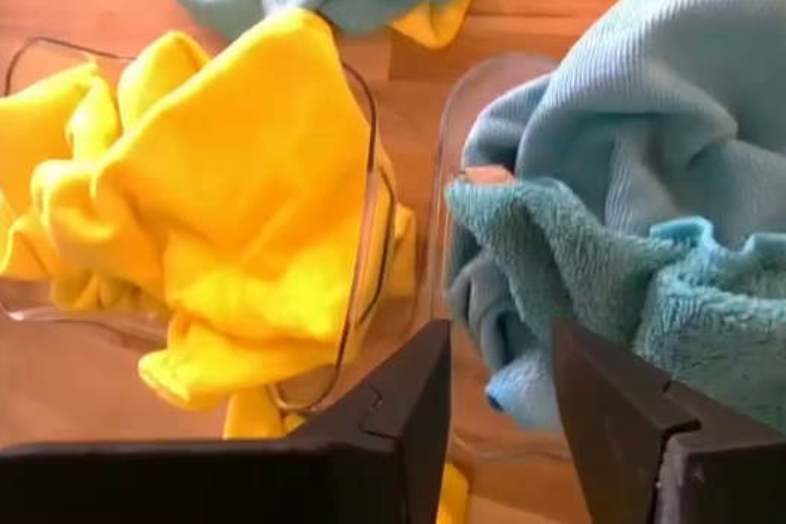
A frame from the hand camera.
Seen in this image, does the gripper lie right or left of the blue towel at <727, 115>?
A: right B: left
B
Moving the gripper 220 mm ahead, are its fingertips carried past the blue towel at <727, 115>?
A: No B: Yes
B
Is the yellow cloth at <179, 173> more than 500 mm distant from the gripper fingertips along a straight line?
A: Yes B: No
B
